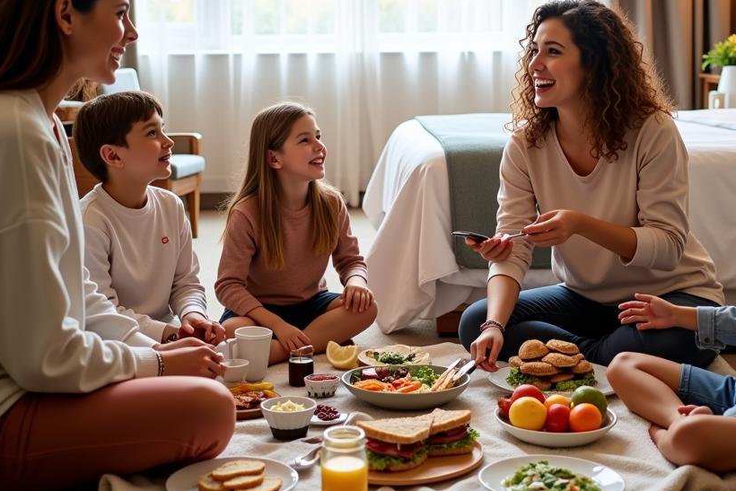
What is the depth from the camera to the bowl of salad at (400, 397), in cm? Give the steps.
Edges: (341, 380), (470, 380)
Physical span across the view: about 28.1 cm
Apparent span = 470 - 341 = 129 px
Focal length: about 1010 px
Depth = focal length * physical span / apparent span = 1010 * 28.1 / 129 = 220.0 cm
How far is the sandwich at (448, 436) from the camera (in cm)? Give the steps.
Edges: (426, 441), (477, 441)
Physical span across the view: about 9.8 cm
Apparent span = 477 - 426 = 51 px
Depth = focal length * physical span / apparent span = 1010 * 9.8 / 51 = 194.1 cm
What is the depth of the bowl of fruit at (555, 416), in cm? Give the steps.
Edges: (496, 413), (616, 417)
Physical span across the view: about 24.3 cm
Apparent span = sqrt((616 - 496)^2 + (417 - 413)^2) = 120 px
Depth = focal length * physical span / apparent span = 1010 * 24.3 / 120 = 204.5 cm
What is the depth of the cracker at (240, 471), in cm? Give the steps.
Edges: (208, 475), (264, 465)
Physical span across the view: about 10.2 cm
Apparent span = sqrt((264 - 208)^2 + (475 - 465)^2) = 57 px
Depth = focal length * physical span / apparent span = 1010 * 10.2 / 57 = 180.7 cm
